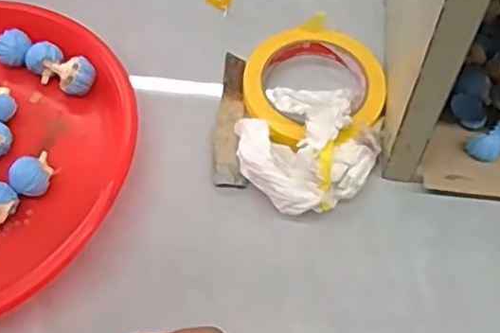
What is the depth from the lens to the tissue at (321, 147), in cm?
46.4
